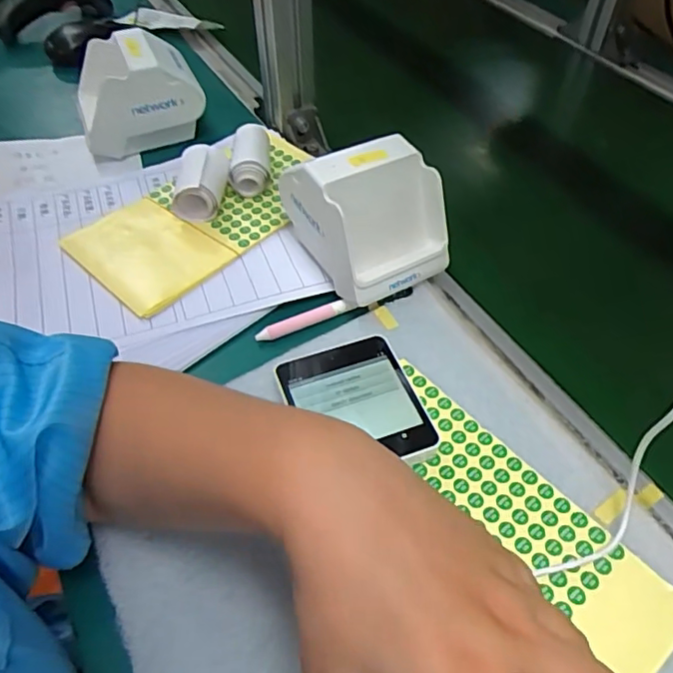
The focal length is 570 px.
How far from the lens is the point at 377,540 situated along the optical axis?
19.9cm

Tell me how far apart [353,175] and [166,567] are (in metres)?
0.284

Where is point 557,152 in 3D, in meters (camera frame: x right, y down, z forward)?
(0.253, -0.211, 0.654)

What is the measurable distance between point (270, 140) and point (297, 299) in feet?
0.655

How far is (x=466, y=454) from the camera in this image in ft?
1.219

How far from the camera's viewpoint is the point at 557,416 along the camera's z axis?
1.296 ft

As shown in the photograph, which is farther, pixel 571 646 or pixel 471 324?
pixel 471 324

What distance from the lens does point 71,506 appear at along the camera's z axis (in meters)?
0.271

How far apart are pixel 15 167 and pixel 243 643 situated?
508mm

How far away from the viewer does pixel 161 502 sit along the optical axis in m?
0.268

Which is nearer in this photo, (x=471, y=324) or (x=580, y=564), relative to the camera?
(x=580, y=564)

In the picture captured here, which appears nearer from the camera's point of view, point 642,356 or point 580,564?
point 580,564

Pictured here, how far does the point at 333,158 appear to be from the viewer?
0.423m

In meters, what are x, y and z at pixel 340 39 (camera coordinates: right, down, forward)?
(0.008, -0.502, 0.966)

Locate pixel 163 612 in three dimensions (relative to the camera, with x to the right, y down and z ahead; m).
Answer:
(-0.094, 0.150, 0.312)

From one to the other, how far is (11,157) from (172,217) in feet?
0.702

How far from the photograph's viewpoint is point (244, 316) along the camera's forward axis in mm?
439

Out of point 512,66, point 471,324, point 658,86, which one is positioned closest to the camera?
point 471,324

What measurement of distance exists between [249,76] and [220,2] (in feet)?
0.693

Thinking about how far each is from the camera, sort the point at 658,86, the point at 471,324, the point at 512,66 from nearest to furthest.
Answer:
the point at 471,324, the point at 658,86, the point at 512,66

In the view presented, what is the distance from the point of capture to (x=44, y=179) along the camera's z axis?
55.5 cm

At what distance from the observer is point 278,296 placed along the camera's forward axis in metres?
0.451

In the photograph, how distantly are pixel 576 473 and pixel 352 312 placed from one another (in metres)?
0.195
